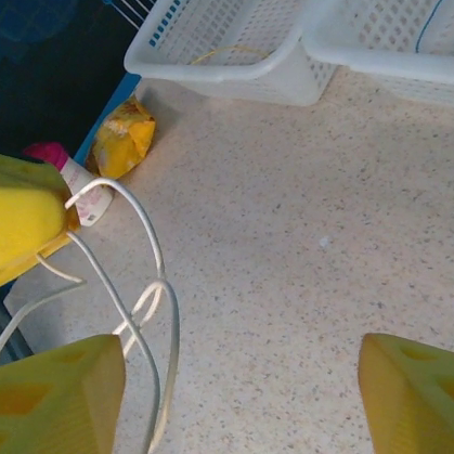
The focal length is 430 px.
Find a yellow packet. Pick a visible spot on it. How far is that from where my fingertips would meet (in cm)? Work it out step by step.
Where the fingertips would meet: pixel (240, 355), depth: about 9.3 cm
Yellow packet: pixel (122, 139), depth: about 56.0 cm
Forward = object depth - fingertip depth = 56.0 - 9.3 = 46.7 cm
Right of the fingertips: about -14.9 cm
Down from the fingertips: about -11.3 cm
Total distance = sqrt(forward^2 + right^2 + down^2) = sqrt(46.7^2 + (-14.9)^2 + (-11.3)^2) = 50.3 cm
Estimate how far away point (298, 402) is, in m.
0.31
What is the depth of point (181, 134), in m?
0.56
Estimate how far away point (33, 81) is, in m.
0.67
